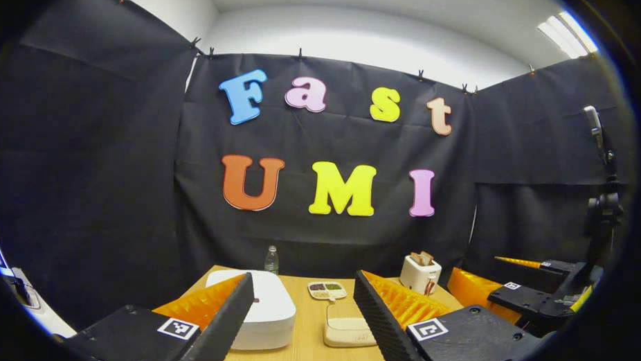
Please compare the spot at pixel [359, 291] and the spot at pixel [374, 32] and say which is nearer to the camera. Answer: the spot at pixel [359, 291]
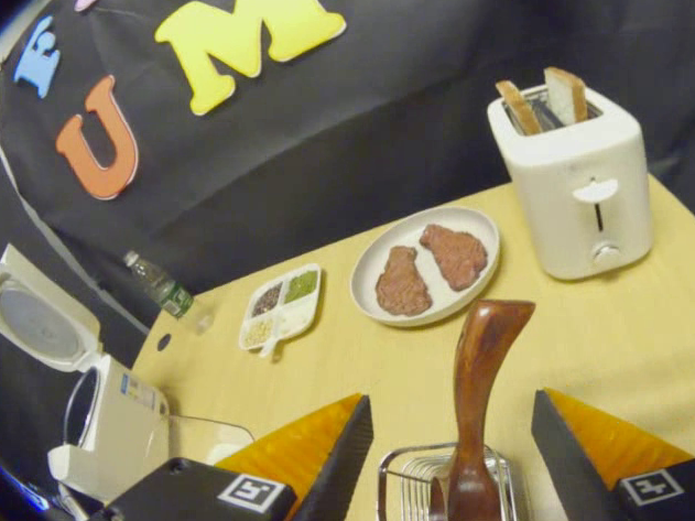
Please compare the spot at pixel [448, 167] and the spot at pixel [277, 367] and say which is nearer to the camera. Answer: the spot at pixel [277, 367]
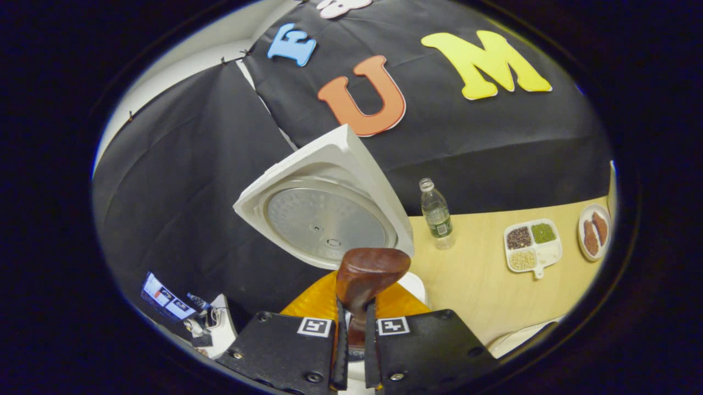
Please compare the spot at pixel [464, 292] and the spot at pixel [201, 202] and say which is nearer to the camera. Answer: the spot at pixel [464, 292]
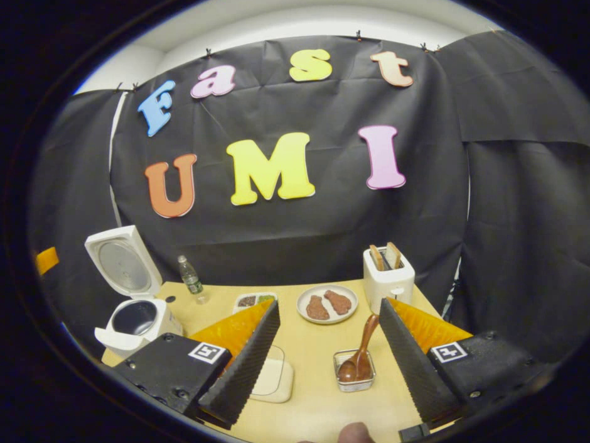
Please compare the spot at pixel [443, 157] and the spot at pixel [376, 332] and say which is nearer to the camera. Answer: the spot at pixel [376, 332]
